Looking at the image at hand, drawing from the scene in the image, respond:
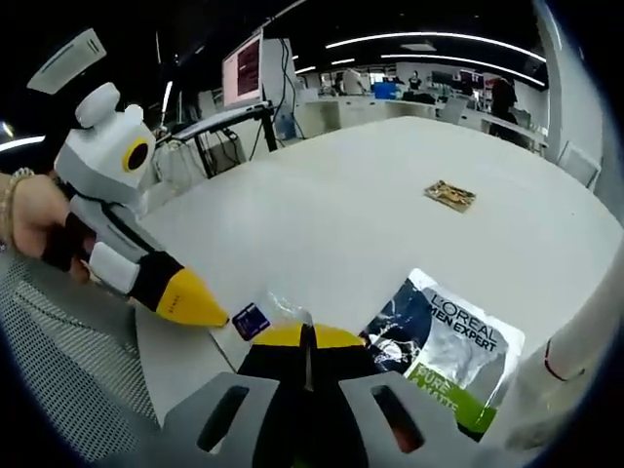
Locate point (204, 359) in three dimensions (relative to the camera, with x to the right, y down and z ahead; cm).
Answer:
(-7.8, 9.2, 11.8)

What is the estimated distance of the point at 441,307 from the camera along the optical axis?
120 mm

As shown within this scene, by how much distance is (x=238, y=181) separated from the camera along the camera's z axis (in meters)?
0.375

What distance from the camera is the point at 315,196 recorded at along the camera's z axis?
0.907 feet

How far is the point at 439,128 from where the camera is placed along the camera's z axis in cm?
59.5

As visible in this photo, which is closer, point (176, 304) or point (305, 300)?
point (176, 304)

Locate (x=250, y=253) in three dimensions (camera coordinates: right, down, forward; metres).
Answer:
(-0.061, 0.019, 0.206)

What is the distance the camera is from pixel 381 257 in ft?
0.565

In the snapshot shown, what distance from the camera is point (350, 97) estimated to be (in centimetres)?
248.0

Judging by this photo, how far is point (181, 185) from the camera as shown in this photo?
1434 mm

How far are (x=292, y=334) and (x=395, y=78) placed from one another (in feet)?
19.167

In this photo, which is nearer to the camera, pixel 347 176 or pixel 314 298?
pixel 314 298

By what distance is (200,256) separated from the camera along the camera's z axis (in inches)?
8.38

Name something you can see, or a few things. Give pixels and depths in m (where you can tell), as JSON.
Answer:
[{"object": "clear sachet", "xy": [265, 314]}, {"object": "small brown patterned card", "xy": [450, 195], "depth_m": 0.232}, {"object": "green band", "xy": [460, 401]}]

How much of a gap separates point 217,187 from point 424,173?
38.2 centimetres

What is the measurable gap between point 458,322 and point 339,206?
0.184 m

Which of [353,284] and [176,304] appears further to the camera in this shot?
[353,284]

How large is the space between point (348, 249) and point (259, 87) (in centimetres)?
52.5
